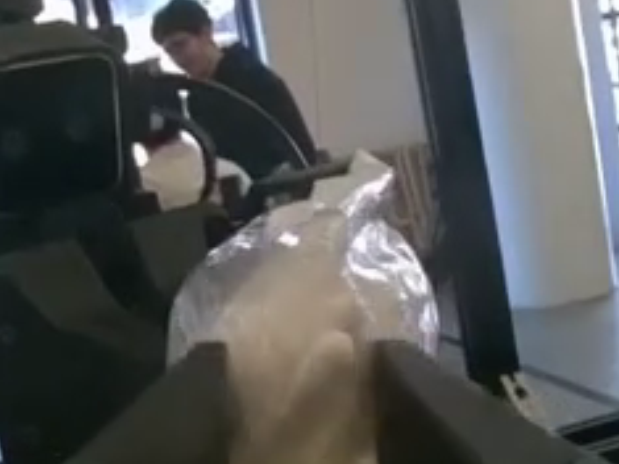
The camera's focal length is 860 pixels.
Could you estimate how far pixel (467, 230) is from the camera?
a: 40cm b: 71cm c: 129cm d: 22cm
b
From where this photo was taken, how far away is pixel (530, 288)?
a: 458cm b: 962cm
a
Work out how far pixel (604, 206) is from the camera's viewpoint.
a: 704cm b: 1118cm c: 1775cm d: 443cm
d
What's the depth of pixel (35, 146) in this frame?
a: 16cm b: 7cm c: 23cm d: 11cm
c
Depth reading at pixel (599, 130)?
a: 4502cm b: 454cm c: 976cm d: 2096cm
b
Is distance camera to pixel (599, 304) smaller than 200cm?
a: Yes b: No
b
